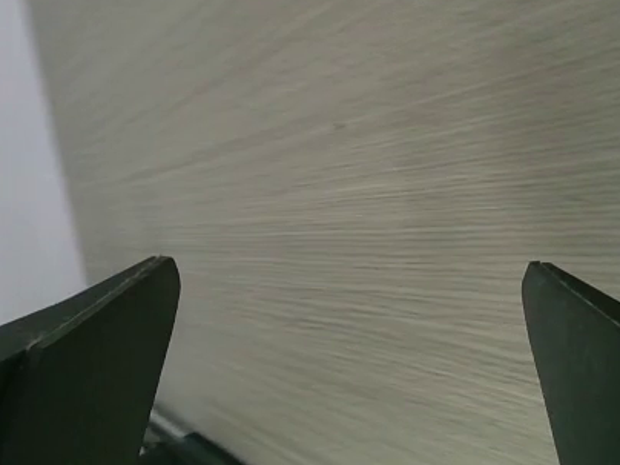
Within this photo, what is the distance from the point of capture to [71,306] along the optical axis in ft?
0.359

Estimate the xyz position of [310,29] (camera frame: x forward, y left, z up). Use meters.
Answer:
(0.276, -0.001, 0.095)

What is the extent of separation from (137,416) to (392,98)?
0.161 m

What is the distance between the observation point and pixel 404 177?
0.246 metres

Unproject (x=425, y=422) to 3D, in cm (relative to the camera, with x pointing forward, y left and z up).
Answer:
(27.1, -5.2, -8.5)

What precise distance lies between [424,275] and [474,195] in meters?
0.048

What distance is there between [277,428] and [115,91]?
32.0 centimetres

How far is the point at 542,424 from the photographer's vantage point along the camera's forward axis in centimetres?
21.4

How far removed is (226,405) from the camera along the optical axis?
477 millimetres

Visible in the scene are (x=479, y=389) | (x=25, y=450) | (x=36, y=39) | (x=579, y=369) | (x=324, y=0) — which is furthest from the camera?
(x=36, y=39)

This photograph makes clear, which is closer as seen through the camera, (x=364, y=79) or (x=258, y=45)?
(x=364, y=79)

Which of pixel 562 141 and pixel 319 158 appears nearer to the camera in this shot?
pixel 562 141

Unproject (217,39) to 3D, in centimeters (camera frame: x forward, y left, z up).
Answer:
(35.6, 5.5, 11.5)

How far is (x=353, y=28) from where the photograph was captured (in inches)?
9.87

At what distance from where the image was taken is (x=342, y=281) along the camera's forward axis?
0.990 ft

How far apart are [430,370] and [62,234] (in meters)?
0.698

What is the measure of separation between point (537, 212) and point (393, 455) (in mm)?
161

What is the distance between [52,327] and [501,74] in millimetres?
156

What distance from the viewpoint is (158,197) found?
50.2 centimetres

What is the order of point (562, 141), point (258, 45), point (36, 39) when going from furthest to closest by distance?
1. point (36, 39)
2. point (258, 45)
3. point (562, 141)

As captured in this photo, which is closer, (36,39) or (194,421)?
(194,421)

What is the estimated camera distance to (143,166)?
51.8 cm

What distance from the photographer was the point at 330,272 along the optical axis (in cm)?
30.9
